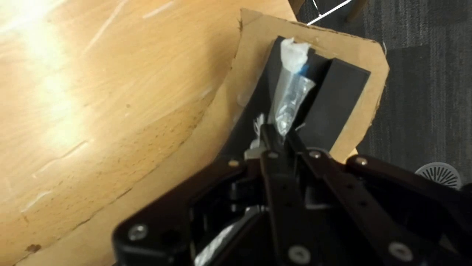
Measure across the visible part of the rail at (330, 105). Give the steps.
Physical size: about 3.0 cm
Endpoints: (314, 98), (350, 114)
Size in the image = sqrt((350 - 314)^2 + (114 - 98)^2) = 39 px
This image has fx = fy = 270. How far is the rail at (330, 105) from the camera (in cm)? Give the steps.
Distance from the camera = focal length * physical size / size in the image = 270 * 3.0 / 39 = 20.8 cm
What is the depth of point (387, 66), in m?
0.214
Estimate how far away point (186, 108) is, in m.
0.280
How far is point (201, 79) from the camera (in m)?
0.275
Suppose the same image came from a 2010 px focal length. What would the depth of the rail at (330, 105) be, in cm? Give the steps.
Distance from the camera = focal length * physical size / size in the image = 2010 * 3.0 / 39 = 154.6 cm
